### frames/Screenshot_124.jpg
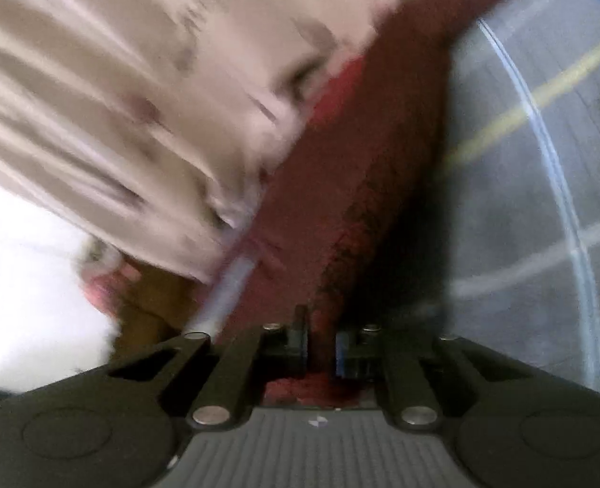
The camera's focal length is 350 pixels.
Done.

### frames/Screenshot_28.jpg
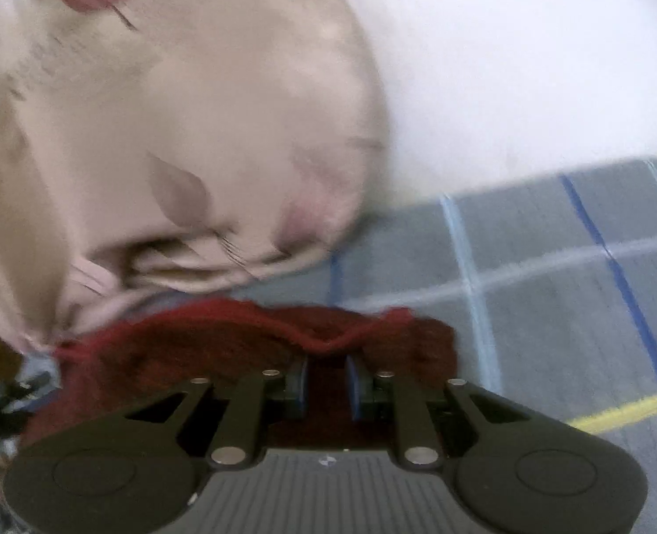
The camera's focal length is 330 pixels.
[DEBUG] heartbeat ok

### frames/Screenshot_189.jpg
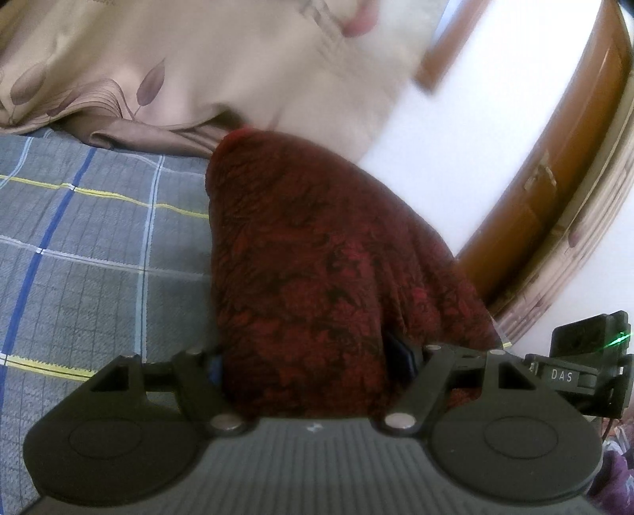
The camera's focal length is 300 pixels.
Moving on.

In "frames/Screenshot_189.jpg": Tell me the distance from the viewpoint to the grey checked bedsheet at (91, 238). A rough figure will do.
Around 19 cm.
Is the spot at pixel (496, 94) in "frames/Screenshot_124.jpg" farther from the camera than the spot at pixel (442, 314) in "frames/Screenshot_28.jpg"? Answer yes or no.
Yes.
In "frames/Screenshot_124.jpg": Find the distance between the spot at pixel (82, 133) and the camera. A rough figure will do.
Around 81 cm.
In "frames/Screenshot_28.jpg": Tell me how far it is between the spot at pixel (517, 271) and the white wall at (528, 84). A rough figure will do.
Around 15 cm.
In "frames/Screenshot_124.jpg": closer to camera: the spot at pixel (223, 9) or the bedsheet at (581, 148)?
The bedsheet at (581, 148).
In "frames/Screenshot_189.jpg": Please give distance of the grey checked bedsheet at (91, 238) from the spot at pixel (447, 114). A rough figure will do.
Around 71 cm.
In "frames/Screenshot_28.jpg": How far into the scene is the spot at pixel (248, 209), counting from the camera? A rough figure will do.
Around 31 cm.
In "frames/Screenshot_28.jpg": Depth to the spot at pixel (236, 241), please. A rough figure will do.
Around 32 cm.
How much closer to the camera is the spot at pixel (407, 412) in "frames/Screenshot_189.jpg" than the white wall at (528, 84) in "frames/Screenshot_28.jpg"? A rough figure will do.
13 cm.
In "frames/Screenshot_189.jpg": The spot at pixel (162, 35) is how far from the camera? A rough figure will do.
Around 30 cm.
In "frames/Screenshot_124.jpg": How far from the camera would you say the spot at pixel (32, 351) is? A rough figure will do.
Around 143 cm.
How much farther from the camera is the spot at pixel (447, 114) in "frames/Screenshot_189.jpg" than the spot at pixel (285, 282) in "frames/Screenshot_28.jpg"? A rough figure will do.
30 cm.
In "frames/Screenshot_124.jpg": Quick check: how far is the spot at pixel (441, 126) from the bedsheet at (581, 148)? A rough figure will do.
Around 14 cm.
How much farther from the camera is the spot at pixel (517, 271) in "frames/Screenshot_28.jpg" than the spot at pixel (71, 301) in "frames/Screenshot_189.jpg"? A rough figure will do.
4 cm.
